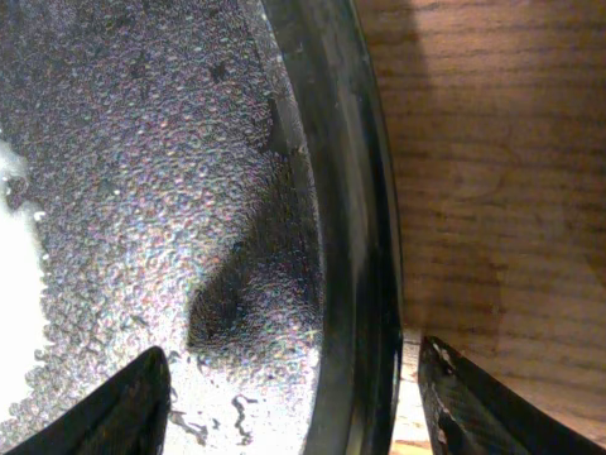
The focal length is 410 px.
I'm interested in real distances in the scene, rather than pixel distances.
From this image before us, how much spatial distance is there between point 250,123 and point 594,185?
0.232 feet

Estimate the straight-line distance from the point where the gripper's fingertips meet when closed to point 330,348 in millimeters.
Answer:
13

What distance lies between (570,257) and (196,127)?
0.084 metres

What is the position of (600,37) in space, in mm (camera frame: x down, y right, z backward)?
(-35, 55, -78)

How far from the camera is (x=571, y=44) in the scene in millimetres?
79

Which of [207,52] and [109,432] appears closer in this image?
[109,432]

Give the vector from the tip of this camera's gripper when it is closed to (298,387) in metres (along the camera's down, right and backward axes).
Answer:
(0.004, 0.004, -0.005)

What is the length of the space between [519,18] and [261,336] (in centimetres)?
8.6

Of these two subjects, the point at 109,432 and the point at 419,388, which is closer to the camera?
the point at 109,432

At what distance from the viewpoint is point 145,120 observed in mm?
93

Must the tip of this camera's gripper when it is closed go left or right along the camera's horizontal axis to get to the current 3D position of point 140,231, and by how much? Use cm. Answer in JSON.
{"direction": "left", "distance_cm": 3.5}

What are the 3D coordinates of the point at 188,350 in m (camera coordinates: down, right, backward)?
(0.031, -0.029, -0.103)

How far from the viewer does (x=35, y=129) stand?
0.325 feet

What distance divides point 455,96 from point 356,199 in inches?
1.12

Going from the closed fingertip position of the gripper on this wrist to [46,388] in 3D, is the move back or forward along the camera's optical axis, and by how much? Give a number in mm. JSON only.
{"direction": "forward", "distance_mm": 20}

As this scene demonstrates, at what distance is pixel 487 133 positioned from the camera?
8.5 cm

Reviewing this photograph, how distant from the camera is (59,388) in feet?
0.373

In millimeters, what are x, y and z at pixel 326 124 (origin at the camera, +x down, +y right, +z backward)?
(-22, 5, -86)

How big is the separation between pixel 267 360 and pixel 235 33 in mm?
75

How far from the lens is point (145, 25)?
89 millimetres

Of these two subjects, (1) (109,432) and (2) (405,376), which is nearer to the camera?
(1) (109,432)

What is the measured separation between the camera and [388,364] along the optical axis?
0.305 feet

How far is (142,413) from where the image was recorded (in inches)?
3.05

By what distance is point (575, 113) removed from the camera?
0.081m
